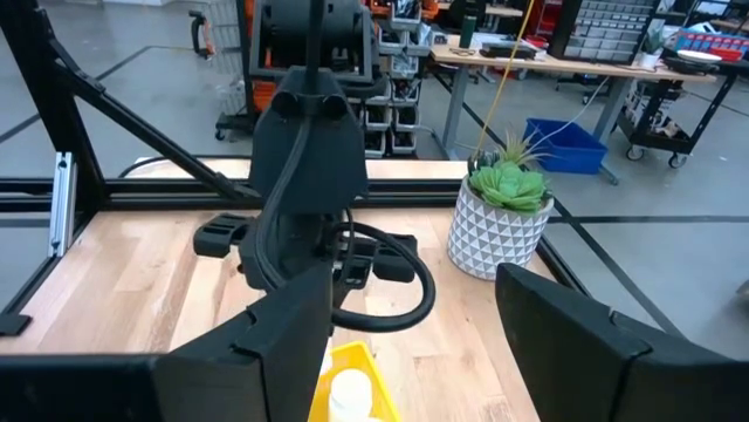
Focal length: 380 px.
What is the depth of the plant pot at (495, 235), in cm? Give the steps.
Real size ≈ 12.0 cm
Edges: (452, 222), (536, 243)
Size in the image = √((536 − 452)² + (243 − 222)²) = 87 px
Distance = focal length × real size / size in the image = 380 × 12.0 / 87 = 52.4 cm
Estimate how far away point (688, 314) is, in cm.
170.7
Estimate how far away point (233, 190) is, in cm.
63.3
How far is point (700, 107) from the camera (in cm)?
347.1
